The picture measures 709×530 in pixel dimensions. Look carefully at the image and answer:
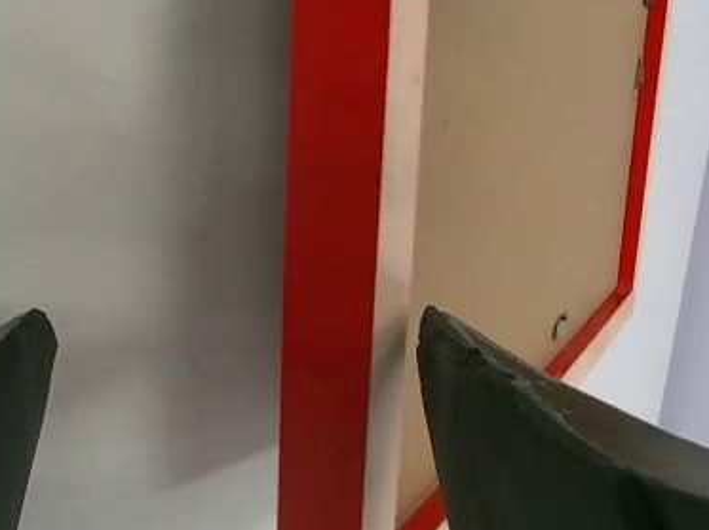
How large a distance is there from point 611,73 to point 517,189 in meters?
0.13

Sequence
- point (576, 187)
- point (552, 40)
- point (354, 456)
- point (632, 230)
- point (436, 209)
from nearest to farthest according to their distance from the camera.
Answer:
point (354, 456) → point (436, 209) → point (552, 40) → point (576, 187) → point (632, 230)

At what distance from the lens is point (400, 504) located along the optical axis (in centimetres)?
18.6

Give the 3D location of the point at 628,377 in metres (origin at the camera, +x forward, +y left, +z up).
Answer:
(0.529, -0.181, -0.074)

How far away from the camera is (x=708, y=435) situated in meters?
0.62

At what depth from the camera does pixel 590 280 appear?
1.211ft

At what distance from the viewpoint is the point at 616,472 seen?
80mm

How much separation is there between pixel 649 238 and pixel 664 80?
3.96 inches

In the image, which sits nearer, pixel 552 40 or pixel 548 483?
pixel 548 483

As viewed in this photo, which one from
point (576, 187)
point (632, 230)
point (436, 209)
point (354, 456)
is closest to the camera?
point (354, 456)

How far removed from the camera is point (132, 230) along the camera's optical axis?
0.563 ft

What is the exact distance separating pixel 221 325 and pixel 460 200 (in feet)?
0.26

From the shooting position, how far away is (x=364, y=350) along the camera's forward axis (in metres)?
0.14

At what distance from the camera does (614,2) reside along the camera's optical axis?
1.142ft

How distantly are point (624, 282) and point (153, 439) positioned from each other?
0.30 m

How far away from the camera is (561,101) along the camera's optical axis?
0.30m

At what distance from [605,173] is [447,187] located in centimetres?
18.7

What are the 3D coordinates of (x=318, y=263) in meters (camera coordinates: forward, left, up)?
(0.145, 0.007, 0.000)

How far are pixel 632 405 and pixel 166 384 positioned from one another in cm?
43.8

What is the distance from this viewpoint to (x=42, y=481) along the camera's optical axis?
0.538 feet

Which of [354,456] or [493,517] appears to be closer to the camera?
[493,517]

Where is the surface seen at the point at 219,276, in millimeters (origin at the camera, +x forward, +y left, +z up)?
(197, 36, -3)

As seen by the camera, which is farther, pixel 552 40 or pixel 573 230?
pixel 573 230
